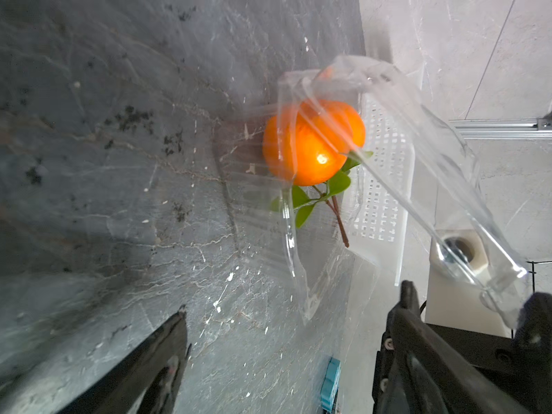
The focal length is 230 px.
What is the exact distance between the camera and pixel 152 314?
117 millimetres

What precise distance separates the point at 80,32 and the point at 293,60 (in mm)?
163

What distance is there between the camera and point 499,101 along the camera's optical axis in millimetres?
486

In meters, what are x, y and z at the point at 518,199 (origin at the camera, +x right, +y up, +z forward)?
(0.573, 0.017, 0.508)

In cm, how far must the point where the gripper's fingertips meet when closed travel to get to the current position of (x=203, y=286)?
6.8

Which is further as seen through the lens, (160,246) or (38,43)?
(160,246)

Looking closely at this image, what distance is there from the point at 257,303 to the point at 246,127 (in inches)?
5.22

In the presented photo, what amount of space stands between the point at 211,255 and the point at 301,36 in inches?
7.87

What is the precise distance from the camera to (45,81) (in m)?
0.075

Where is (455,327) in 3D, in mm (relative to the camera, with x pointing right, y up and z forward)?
(108, -68, 134)

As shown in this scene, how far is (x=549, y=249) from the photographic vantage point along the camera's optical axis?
46.3 cm

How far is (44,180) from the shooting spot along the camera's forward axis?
7.9cm

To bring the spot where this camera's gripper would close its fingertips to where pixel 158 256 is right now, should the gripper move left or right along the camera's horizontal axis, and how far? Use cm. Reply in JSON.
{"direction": "left", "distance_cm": 6.3}

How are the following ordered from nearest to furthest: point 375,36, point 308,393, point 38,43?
1. point 38,43
2. point 308,393
3. point 375,36

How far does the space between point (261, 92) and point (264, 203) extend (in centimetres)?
7.9

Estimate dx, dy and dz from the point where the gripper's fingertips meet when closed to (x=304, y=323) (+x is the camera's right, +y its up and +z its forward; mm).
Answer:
(31, -95, 210)

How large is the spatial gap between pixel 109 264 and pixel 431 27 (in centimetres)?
55.0

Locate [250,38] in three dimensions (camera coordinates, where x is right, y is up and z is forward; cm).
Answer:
(-1.7, 10.5, 15.2)

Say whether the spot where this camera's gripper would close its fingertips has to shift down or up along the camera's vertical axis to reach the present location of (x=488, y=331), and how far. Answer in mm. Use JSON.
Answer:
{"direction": "down", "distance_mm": 20}

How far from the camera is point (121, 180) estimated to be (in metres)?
0.098

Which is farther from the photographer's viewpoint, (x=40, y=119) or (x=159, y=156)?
(x=159, y=156)

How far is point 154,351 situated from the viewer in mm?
78

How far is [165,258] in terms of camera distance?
0.120m

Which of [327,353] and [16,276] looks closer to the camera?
[16,276]

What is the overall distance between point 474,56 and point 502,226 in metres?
0.364

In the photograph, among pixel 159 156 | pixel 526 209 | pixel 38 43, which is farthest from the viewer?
pixel 526 209

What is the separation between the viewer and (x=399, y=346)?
3.55 inches
